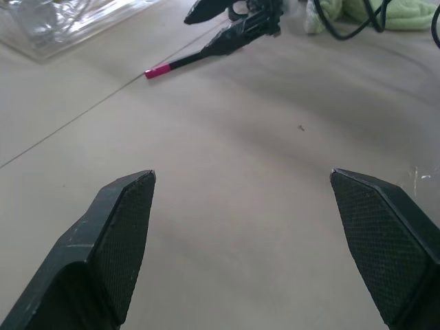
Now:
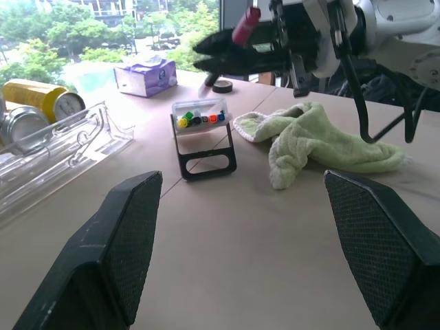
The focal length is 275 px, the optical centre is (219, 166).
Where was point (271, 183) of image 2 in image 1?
[305, 29]
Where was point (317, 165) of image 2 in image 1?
[351, 19]
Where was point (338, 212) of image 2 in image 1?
on the gripper
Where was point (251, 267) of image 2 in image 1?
[276, 76]
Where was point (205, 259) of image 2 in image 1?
[242, 68]
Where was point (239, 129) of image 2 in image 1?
out of view
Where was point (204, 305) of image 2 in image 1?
[239, 91]
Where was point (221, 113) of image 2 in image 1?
out of view
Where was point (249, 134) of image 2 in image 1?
out of view
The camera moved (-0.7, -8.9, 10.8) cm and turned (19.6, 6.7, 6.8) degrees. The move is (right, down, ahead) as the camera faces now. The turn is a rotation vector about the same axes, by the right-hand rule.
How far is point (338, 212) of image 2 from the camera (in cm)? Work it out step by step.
Same point in image 1: it moves with the camera, so can't triangulate
Estimated depth: about 9.4 cm
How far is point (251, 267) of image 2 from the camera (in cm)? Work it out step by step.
Same point in image 1: (276, 76)
Lens distortion: small
With the camera's turn undone = (276, 76) rotated by (-19.6, -6.7, -6.8) degrees = (236, 170)
Disparity in y = 170 - 267 = -97 px
Pixels from centre = 170 - 166 = 4 px
Depth = (focal length * move down - pixels from centre * move ahead) / disparity = (275 * (-8.9) - 4 * 10.8) / (-97) = (-2447.5 - 43.2) / (-97) = -2490.7 / (-97) = 25.7 cm
